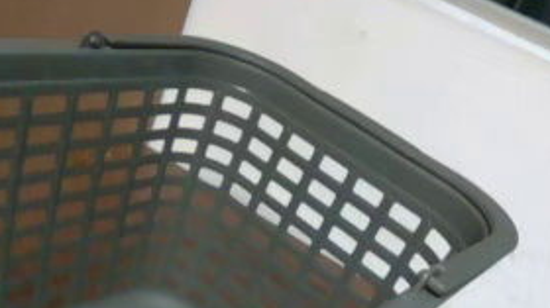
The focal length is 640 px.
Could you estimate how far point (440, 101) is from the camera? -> 30.1 in
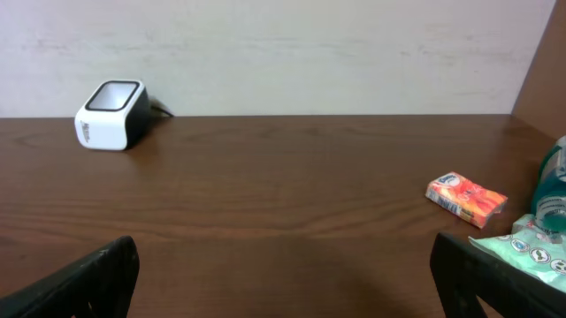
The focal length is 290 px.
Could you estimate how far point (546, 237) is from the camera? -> 11.2 in
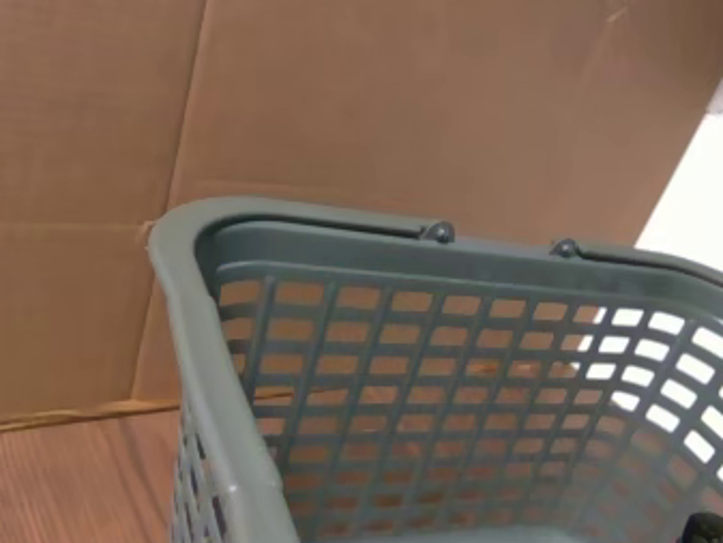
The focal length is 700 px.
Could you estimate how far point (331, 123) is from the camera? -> 21.1 in
